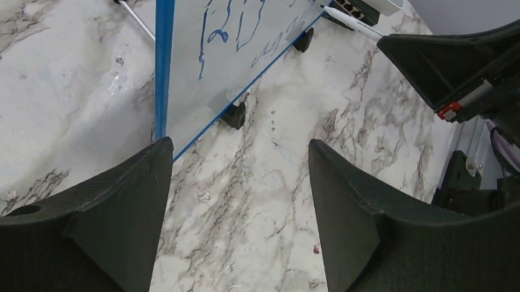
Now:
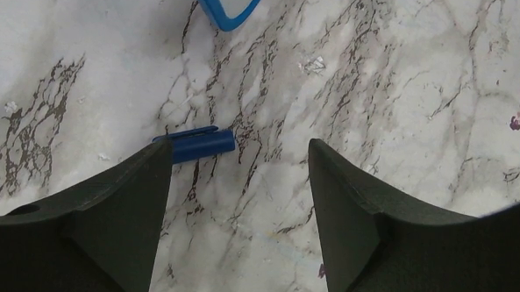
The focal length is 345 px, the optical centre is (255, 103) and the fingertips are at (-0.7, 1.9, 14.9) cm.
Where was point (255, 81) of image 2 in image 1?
[168, 201]
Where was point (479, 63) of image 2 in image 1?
[297, 209]
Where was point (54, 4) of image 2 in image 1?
[62, 137]
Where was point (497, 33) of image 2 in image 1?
[307, 194]
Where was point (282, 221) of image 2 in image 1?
out of view
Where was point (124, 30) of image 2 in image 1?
[98, 158]
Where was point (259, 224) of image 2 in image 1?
out of view
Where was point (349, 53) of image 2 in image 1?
[224, 193]
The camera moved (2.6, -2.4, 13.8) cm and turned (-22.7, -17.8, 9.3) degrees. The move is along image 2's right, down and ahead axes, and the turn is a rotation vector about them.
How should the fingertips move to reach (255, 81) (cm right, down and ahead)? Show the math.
Match in image 1: (168, 201)
Lens distortion: small
Without the rotation = (168, 201) rotated by (22.7, 17.8, -9.3) degrees = (284, 64)
Disparity in x = 284 − 255 = 29 px
Pixels from centre = 284 − 255 = 29 px
Depth = (focal length × move right − pixels from centre × move ahead) ÷ disparity = (345 × 2.6 − 29 × 13.8) ÷ 29 = (897 − 400.2) ÷ 29 = 496.8 ÷ 29 = 17.1 cm
Right of the camera = (x − centre x) × depth ÷ focal length = (255 − 255) × 17.1 ÷ 345 = 0.0 cm
Down from the camera = (y − centre y) × depth ÷ focal length = (81 − 103) × 17.1 ÷ 345 = -1.1 cm
From the fingertips = (right, down, depth) − fingertips = (0.0, -1.1, 17.1) − (-0.7, 1.9, 14.9) = (0.7, -3.0, 2.2) cm
If I closed now, would that point be between the fingertips? no
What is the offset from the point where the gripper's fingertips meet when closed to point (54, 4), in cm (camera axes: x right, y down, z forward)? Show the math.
Match in image 1: (62, 137)
Lens distortion: small
Without the rotation = (62, 137) rotated by (22.7, 17.8, -9.3) degrees = (179, 21)
Disparity in x = 179 − 54 = 125 px
Pixels from centre = 179 − 255 = -76 px
Depth = (focal length × move right − pixels from centre × move ahead) ÷ disparity = (345 × 2.6 − (-76) × 13.8) ÷ 125 = (897 − (-1048.8)) ÷ 125 = 1945.8 ÷ 125 = 15.6 cm
Right of the camera = (x − centre x) × depth ÷ focal length = (54 − 255) × 15.6 ÷ 345 = -9.1 cm
Down from the camera = (y − centre y) × depth ÷ focal length = (4 − 103) × 15.6 ÷ 345 = -4.5 cm
From the fingertips = (right, down, depth) − fingertips = (-9.1, -4.5, 15.6) − (-0.7, 1.9, 14.9) = (-8.4, -6.4, 0.7) cm
If I closed now, would that point be between the fingertips? no
